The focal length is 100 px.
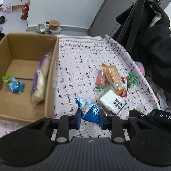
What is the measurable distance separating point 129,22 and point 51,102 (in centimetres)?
50.0

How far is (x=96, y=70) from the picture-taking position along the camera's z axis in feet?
1.07

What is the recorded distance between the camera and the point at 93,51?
1.235ft

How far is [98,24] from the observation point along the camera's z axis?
115.5cm

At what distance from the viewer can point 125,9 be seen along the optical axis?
747mm

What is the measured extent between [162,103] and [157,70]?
213mm

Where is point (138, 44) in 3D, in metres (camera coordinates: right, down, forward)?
(0.236, -0.187, 0.366)

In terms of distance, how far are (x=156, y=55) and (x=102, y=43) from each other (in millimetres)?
250

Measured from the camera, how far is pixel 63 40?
1.147 feet

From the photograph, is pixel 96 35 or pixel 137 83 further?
pixel 96 35

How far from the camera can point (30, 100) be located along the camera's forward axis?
0.21 m

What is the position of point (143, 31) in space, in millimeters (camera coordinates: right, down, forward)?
(271, -257, 351)

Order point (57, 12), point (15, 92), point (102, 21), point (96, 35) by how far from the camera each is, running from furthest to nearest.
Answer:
point (96, 35) > point (102, 21) > point (57, 12) > point (15, 92)

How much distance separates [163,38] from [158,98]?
30.3 cm

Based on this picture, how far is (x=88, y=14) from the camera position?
1103mm

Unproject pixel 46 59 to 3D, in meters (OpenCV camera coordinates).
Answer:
(-0.095, -0.064, 0.218)

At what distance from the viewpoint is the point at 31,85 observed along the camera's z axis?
22.6 cm

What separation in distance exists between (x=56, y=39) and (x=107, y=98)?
19.8 cm

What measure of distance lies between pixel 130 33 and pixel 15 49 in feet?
1.44

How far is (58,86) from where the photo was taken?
25.7 centimetres

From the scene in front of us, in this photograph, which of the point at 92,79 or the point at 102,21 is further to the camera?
the point at 102,21

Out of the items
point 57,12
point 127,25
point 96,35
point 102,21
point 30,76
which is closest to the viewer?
point 30,76

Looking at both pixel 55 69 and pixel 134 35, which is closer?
pixel 55 69
